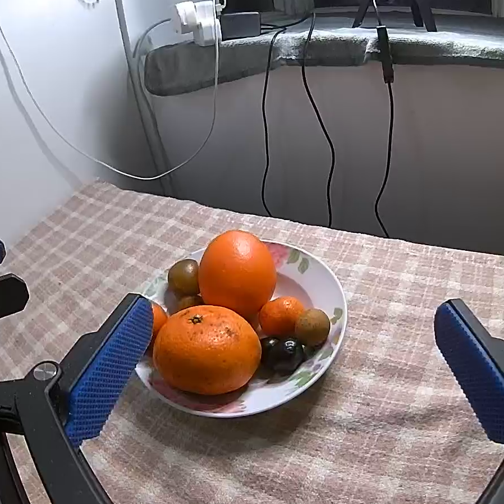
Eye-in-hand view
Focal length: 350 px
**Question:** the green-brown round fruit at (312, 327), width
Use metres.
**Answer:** 0.025 m.

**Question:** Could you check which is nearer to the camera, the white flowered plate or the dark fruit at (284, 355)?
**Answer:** The dark fruit.

